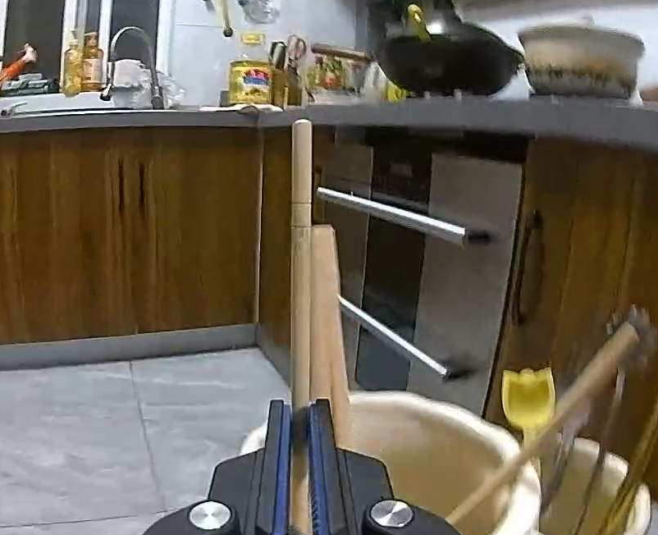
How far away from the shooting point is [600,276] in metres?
0.522

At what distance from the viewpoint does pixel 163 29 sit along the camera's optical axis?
1856mm

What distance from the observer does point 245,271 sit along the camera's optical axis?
163.4 centimetres

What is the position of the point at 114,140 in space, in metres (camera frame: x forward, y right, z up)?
(1.347, -0.617, 0.377)

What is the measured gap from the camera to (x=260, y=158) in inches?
61.01

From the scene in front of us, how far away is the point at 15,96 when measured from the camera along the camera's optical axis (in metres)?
1.629

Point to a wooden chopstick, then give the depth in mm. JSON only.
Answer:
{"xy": [301, 249], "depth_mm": 161}

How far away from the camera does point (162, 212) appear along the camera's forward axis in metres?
1.465

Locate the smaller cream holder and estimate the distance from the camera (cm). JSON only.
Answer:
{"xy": [596, 496], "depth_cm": 18.4}

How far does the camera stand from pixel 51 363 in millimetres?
1410

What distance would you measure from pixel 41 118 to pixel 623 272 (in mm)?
1418

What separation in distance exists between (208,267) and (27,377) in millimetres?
685

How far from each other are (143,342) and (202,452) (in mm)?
543

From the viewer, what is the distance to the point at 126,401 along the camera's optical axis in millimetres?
1306

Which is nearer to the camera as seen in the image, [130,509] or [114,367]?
[130,509]

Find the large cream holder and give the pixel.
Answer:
(383, 454)

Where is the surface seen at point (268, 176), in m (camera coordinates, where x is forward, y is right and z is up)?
(1.502, -0.179, 0.274)

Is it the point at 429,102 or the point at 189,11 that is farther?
the point at 189,11

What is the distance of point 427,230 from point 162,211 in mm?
972
